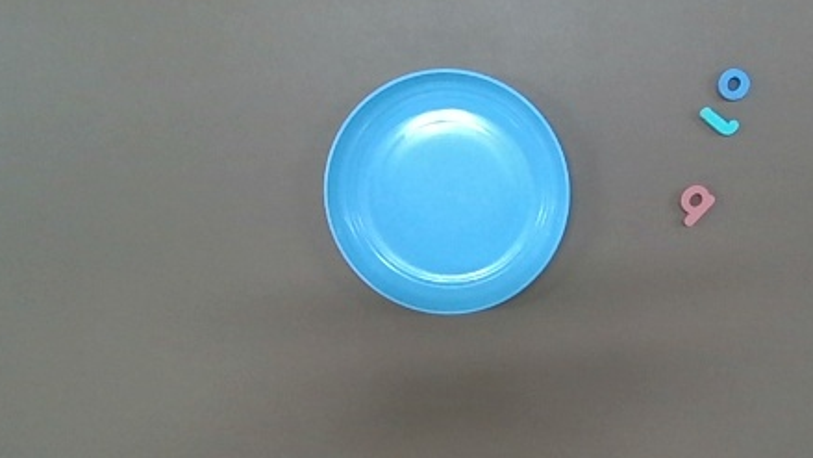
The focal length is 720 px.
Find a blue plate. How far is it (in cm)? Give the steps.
Pixel: (447, 175)
Endpoints: (325, 190), (569, 190)
Apparent size = 569 − 325 = 244 px
Physical size ≈ 19.7 cm
Distance from the camera = focal length × physical size ÷ apparent size = 720 × 19.7 ÷ 244 = 58.1 cm
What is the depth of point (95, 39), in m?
0.579
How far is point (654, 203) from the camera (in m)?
0.603
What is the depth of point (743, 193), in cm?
60.1
